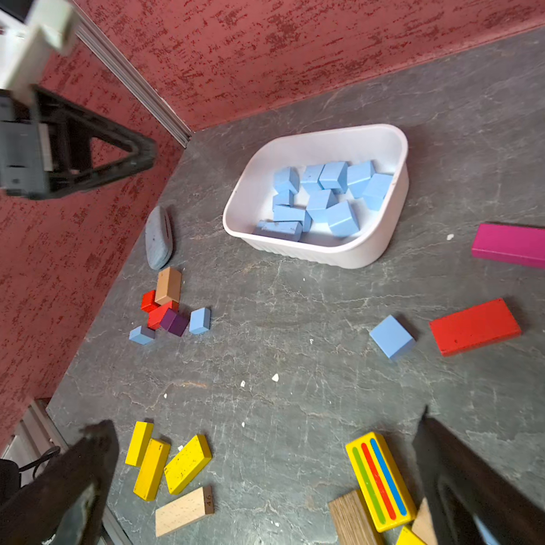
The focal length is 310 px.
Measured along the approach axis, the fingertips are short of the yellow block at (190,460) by 17 cm.
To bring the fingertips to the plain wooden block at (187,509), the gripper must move 8 cm to the left, 29 cm down and 13 cm forward.
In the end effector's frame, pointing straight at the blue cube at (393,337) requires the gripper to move down.
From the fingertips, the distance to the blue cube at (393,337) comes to 24 cm.
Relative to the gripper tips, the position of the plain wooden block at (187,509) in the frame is lower.
